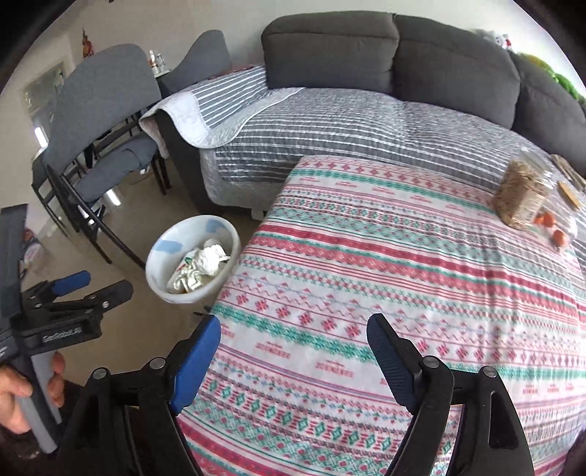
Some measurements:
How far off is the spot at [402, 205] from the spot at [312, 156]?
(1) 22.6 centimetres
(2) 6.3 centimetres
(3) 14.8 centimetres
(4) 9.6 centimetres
(1) 22.6 centimetres
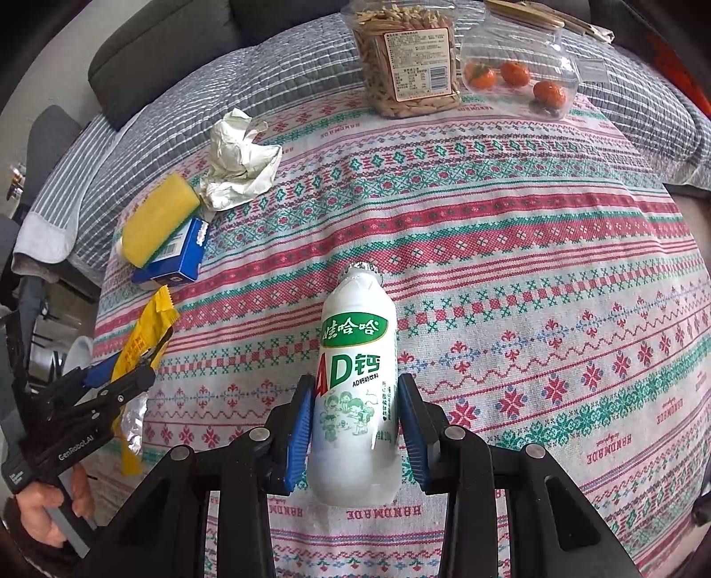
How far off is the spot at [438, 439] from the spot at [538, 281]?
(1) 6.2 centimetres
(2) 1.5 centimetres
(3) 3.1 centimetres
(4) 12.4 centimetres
(4) 12.4 centimetres
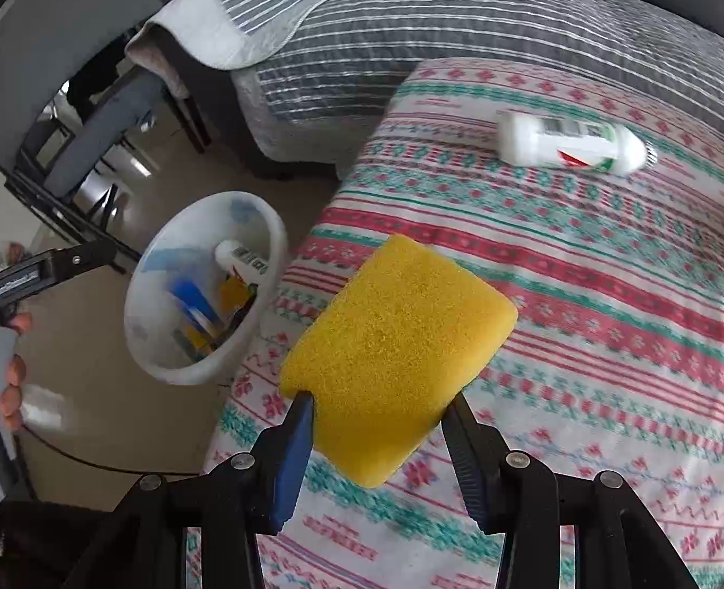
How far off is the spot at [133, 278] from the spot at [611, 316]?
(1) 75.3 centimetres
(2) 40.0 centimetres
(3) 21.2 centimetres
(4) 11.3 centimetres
(2) 40.0 centimetres
